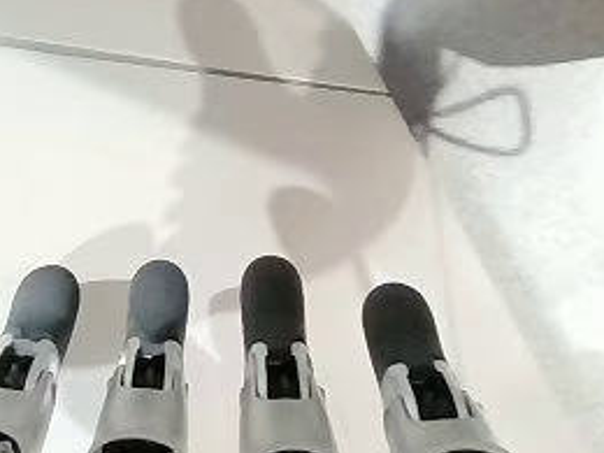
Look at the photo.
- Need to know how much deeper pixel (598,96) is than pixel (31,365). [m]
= 0.485
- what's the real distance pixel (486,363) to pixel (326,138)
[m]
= 0.182
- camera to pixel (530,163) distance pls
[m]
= 0.610
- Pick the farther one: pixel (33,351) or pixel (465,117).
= pixel (465,117)
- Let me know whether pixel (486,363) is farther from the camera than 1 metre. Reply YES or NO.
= NO
